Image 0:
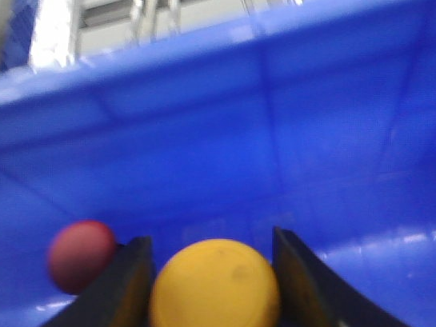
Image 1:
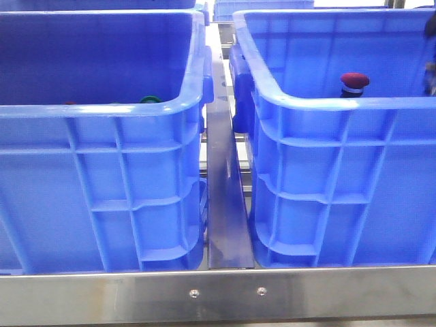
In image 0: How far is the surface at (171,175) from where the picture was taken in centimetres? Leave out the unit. 23.3
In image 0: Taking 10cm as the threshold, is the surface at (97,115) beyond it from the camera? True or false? True.
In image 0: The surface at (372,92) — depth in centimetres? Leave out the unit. 19.2
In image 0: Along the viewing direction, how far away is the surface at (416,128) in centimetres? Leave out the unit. 22.5
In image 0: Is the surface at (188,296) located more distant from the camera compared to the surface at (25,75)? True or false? False.
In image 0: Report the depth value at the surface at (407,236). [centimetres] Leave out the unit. 26.6
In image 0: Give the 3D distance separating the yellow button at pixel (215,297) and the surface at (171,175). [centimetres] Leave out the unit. 14.5
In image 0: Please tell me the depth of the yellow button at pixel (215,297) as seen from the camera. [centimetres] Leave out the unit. 9.2
